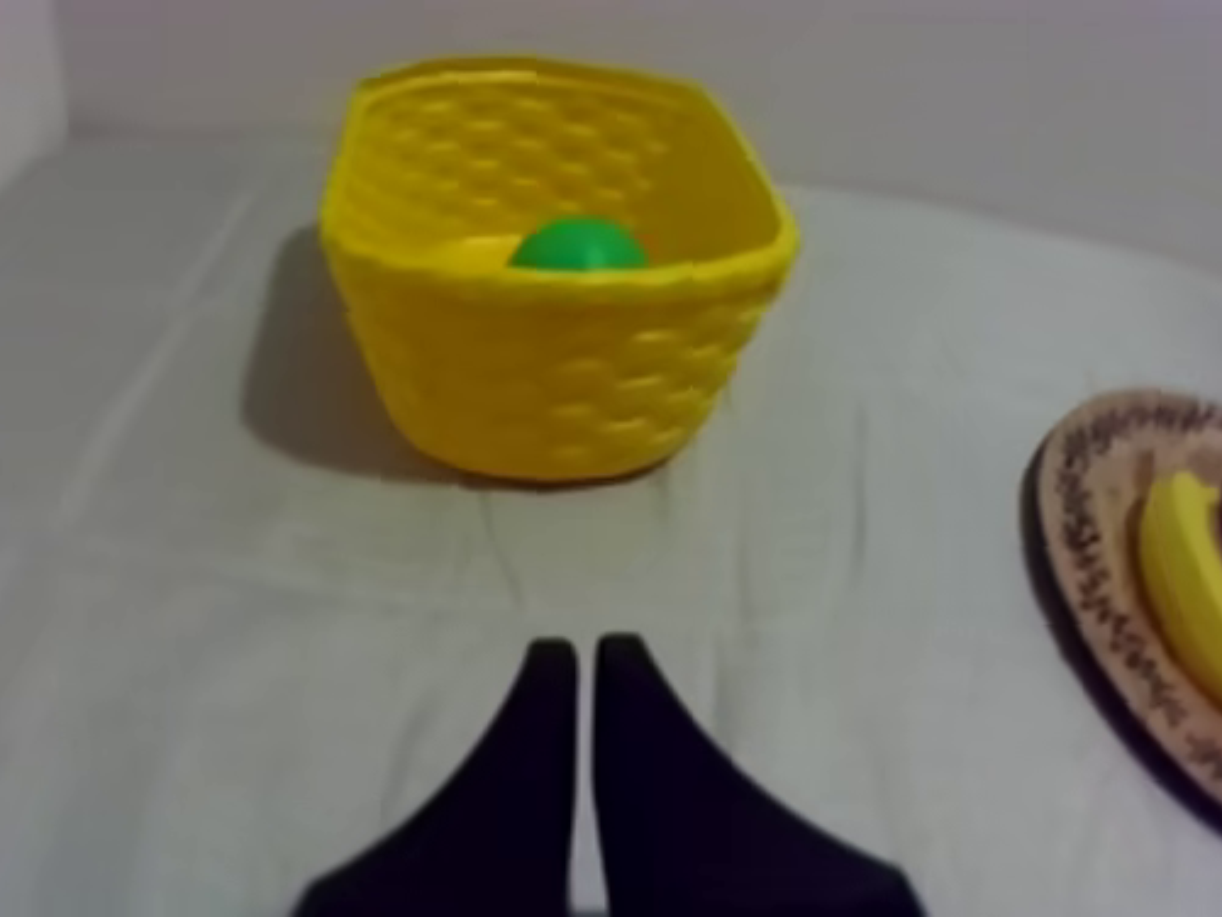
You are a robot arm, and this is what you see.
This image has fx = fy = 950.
Please work out how wide the yellow basket is. (Unit: mm) 176mm
Which of these is closer to the viewer: the green pear or the round wooden board? The round wooden board
What's the distance from my viewpoint to the yellow basket, in mm? 352mm
how far the green pear at x=576, y=242 from the round wooden board at x=1123, y=662
(Unit: mm) 312mm
